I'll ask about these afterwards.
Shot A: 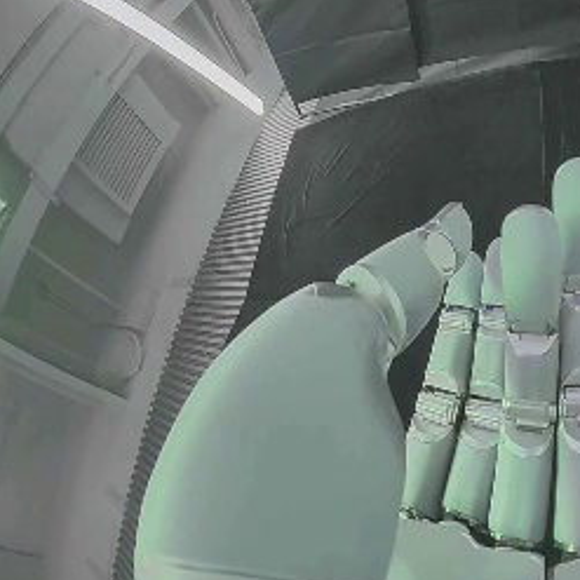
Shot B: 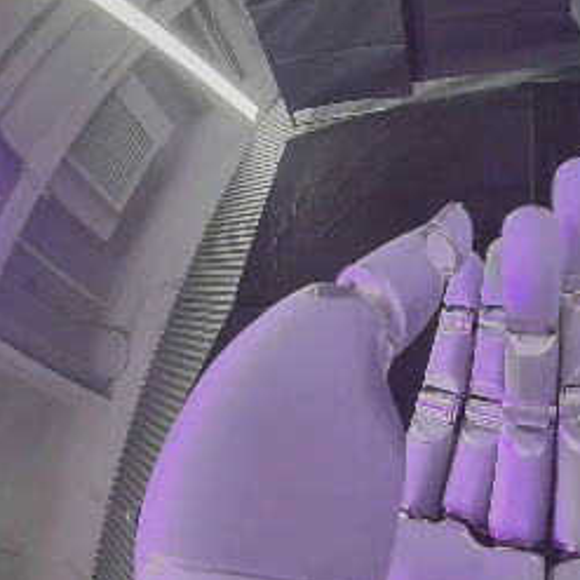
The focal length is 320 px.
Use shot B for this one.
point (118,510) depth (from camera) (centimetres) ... 140
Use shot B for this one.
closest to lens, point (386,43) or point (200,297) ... point (386,43)
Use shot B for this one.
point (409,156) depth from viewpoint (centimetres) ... 104
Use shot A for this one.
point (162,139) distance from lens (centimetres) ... 212
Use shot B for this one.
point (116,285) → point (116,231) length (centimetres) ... 31
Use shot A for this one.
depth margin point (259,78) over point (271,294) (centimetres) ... 100
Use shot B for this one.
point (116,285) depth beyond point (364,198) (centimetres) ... 80
